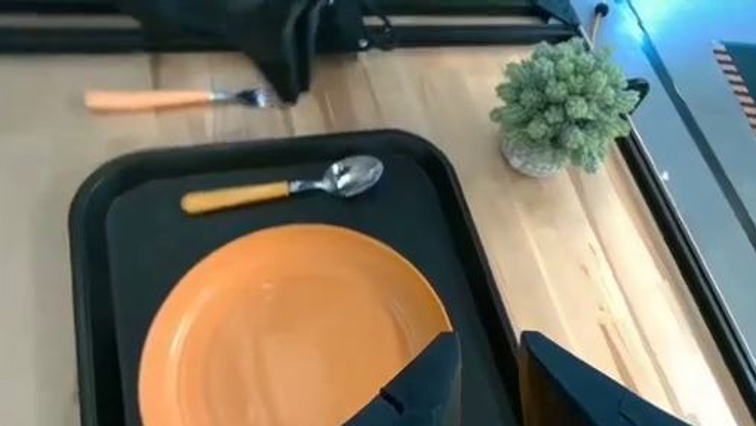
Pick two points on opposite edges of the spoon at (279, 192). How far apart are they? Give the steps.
Physical size ≈ 19.3 cm
Endpoints: (187, 213), (383, 169)
Size in the image = √((383 − 187)² + (213 − 169)²) = 201 px
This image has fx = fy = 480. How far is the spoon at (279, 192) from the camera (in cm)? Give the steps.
Distance from the camera = focal length × physical size ÷ size in the image = 480 × 19.3 ÷ 201 = 46.1 cm
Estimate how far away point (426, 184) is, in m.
0.536
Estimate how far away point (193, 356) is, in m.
0.388
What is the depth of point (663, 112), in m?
2.027
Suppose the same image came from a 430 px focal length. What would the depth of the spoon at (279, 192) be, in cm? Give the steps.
Distance from the camera = focal length × physical size ÷ size in the image = 430 × 19.3 ÷ 201 = 41.3 cm
